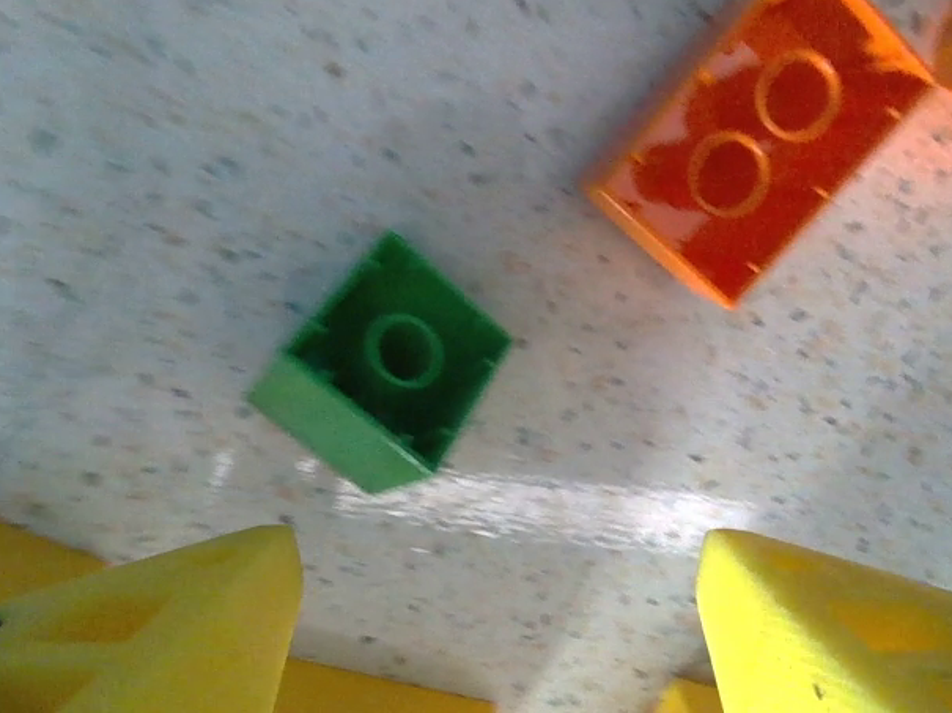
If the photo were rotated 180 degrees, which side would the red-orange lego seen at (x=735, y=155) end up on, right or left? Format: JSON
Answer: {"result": "left"}
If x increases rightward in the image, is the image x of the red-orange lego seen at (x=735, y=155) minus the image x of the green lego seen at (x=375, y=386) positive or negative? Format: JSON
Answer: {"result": "positive"}
